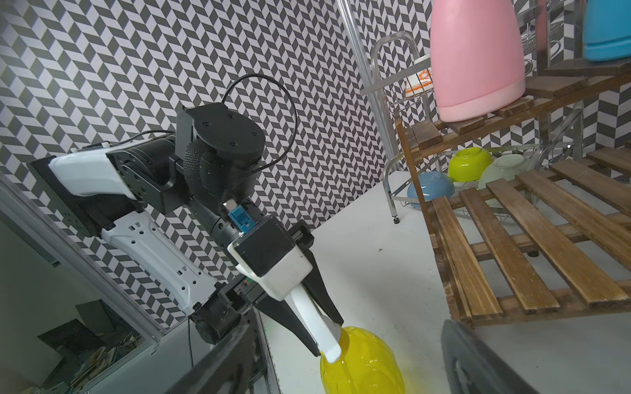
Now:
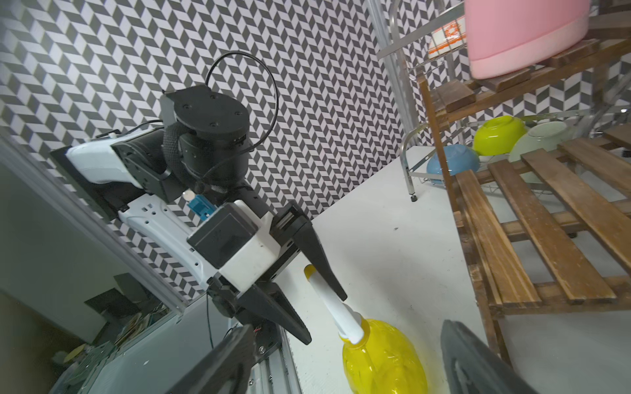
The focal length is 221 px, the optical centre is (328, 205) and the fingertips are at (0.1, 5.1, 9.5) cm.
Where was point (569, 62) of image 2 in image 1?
[512, 114]
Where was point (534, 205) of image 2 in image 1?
[497, 228]
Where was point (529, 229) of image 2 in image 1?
[493, 249]
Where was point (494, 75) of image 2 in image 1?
[457, 120]
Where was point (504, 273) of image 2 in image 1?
[473, 289]
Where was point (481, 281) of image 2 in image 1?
[452, 296]
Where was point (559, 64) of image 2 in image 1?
[505, 115]
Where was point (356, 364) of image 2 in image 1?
[333, 375]
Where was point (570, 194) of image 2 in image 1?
[525, 219]
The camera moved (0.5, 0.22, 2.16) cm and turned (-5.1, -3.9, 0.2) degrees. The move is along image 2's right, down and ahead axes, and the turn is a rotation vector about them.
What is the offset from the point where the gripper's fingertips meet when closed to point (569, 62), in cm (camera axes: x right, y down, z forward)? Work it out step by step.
Same point in image 1: (512, 114)
Lens distortion: small
With the camera's turn undone = (512, 114) rotated by (5.1, 3.9, -0.2) degrees = (548, 82)
Disparity in x = 548 − 569 = -21 px
Pixels from centre = 548 − 328 = 220 px
Depth = (focal length × move right − pixels from centre × move ahead) ÷ disparity = (221 × 0.5 − 220 × 2.16) ÷ (-21) = (110.5 − 475.2) ÷ (-21) = -364.7 ÷ (-21) = 17.4 cm
Right of the camera ≈ 18.9 cm
Down from the camera ≈ -10.7 cm
Offset = (right, down, depth) − fingertips = (18.9, -10.7, 17.4) − (0.1, 5.1, 9.5) = (18.8, -15.8, 7.9) cm
If I closed now, would that point be between the fingertips? no
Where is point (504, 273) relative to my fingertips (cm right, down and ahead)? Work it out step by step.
Same point in image 1: (473, 289)
Lens distortion: small
With the camera's turn undone = (473, 289) rotated by (5.1, 3.9, -0.2) degrees = (491, 270)
Disparity in x = 491 − 504 = -13 px
Pixels from centre = 491 − 328 = 163 px
Depth = (focal length × move right − pixels from centre × move ahead) ÷ disparity = (221 × 0.5 − 163 × 2.16) ÷ (-13) = (110.5 − 352.08) ÷ (-13) = -241.58 ÷ (-13) = 18.6 cm
Right of the camera ≈ 14.8 cm
Down from the camera ≈ 5.3 cm
Offset = (right, down, depth) − fingertips = (14.8, 5.3, 18.6) − (0.1, 5.1, 9.5) = (14.7, 0.2, 9.1) cm
If I closed now, would that point be between the fingertips? no
